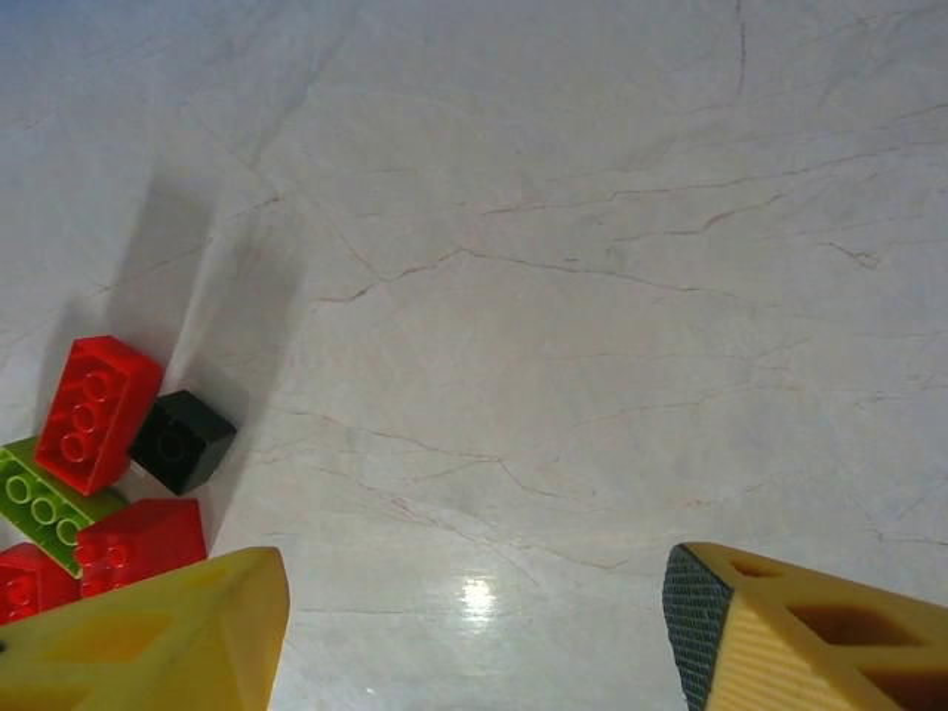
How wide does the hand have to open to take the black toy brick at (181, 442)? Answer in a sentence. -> It's about 0.036 meters across.
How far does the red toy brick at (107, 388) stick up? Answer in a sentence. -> It's 0.024 meters tall.
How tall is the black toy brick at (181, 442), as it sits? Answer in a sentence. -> I'd say 0.024 meters.
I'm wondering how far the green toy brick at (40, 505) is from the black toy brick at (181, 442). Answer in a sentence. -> The distance is about 0.089 meters.
